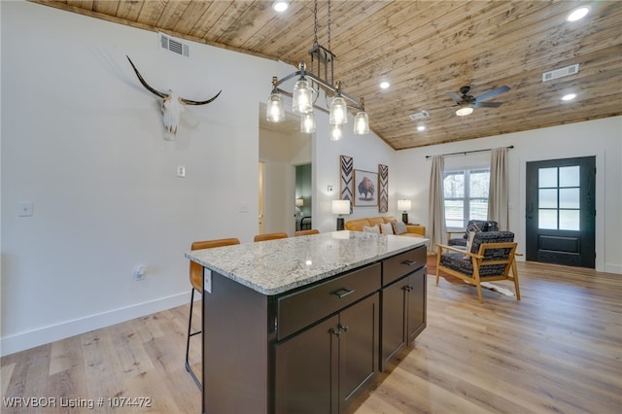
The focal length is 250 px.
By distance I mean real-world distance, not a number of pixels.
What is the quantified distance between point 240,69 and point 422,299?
358 centimetres

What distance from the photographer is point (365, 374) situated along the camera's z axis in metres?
1.54

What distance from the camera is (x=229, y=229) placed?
11.2 feet

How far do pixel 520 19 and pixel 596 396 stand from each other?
358cm

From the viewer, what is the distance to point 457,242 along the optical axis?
528 cm

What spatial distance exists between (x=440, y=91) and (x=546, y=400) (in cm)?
429

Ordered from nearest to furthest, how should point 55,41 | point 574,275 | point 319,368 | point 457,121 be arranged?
point 319,368 → point 55,41 → point 574,275 → point 457,121

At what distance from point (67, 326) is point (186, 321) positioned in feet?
3.25

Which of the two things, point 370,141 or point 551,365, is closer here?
point 551,365

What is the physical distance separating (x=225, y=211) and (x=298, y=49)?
250 cm

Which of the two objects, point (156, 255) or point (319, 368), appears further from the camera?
point (156, 255)

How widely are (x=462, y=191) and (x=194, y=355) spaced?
20.9ft

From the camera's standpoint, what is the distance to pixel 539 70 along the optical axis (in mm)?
3586

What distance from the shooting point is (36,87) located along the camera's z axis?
2.19 meters

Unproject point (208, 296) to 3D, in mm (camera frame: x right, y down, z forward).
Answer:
(-553, 485, 1363)

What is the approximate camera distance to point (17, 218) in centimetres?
211

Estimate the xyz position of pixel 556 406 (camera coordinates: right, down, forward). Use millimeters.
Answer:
(1491, 1214, 1537)

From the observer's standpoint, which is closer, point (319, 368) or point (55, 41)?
point (319, 368)

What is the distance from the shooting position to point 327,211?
5.07m

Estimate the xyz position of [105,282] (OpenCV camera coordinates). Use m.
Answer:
(-2.06, 0.76, 2.54)

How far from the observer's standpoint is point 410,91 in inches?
176

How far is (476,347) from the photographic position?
2.17 metres

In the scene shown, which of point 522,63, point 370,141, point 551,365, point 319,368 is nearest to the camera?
point 319,368
